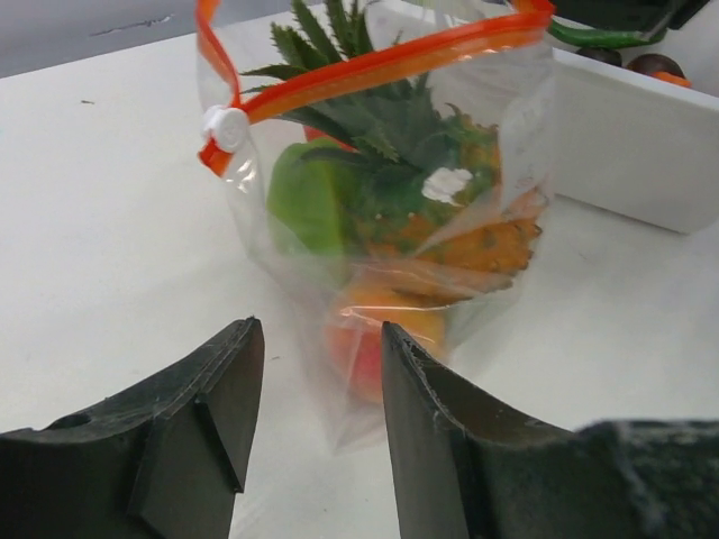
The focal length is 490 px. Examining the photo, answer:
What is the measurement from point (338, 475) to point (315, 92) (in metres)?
0.22

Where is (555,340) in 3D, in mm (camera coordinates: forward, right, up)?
(398, 157, -57)

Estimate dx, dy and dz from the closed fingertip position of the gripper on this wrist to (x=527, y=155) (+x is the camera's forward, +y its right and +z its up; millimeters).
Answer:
(63, 84, 67)

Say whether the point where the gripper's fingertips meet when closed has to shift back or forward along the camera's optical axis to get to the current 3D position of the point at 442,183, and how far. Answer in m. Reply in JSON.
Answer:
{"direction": "forward", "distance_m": 0.061}

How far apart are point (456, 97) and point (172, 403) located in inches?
6.31

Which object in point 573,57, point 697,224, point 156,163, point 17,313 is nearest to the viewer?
point 17,313

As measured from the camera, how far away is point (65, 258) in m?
0.35

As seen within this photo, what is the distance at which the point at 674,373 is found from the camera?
0.40 m

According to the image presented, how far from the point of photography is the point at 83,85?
18.45 inches

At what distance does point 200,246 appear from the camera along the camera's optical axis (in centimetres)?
38.0

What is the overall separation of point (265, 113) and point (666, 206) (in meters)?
0.44

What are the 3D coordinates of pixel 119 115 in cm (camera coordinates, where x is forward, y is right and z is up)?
(45.4, -23.0, 14.8)

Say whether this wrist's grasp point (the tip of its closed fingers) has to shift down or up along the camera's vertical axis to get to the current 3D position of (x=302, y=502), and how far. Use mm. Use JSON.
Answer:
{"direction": "down", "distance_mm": 119}

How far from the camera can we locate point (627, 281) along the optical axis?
0.46 metres

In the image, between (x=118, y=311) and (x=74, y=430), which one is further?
(x=118, y=311)

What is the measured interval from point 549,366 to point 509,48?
0.27 meters

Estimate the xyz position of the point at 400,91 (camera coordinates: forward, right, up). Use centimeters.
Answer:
(19.4, 1.6, 7.0)

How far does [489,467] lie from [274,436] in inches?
11.00

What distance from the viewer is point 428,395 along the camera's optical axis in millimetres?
90

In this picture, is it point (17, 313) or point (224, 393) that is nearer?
point (224, 393)

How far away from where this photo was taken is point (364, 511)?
0.29 meters

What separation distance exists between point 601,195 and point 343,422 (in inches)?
13.83

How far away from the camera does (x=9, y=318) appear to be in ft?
1.02

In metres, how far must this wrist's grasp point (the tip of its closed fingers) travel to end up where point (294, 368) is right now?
0.20

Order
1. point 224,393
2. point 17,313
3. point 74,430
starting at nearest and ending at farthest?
point 74,430 → point 224,393 → point 17,313

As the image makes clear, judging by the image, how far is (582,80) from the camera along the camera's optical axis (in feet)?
1.26

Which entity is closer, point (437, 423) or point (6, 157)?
point (437, 423)
